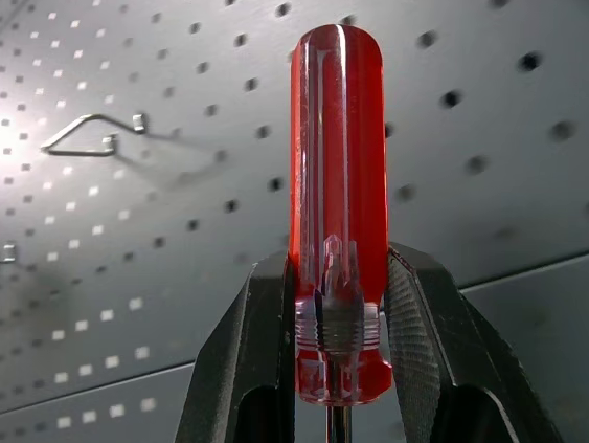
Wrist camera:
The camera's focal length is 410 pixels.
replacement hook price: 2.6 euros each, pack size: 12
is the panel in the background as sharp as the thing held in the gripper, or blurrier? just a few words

blurrier than the held object

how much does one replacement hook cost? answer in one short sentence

one replacement hook costs 2.6 euros.

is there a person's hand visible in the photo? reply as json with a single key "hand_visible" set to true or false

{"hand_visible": false}

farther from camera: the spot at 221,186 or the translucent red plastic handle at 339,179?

the spot at 221,186

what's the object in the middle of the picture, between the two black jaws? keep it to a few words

a screwdriver with a red handle

